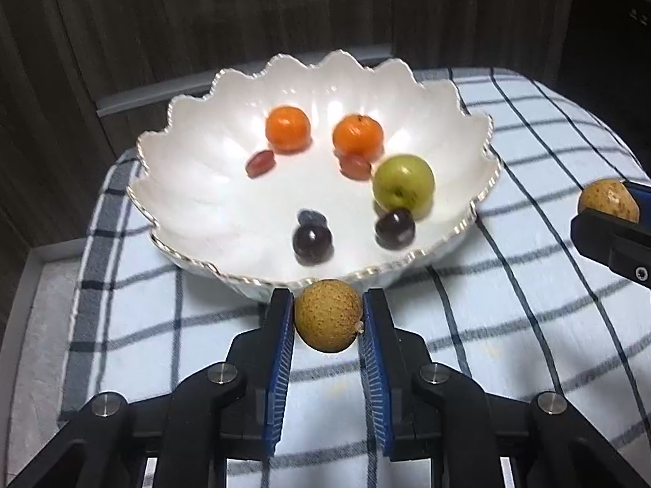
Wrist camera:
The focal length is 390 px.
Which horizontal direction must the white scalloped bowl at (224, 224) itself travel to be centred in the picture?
right

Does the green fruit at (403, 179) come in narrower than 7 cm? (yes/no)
yes

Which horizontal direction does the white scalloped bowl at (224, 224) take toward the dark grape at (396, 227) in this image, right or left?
right

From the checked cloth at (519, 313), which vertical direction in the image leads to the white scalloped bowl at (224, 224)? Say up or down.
up

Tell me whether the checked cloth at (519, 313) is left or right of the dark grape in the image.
right

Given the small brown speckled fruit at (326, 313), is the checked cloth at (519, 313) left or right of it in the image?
right

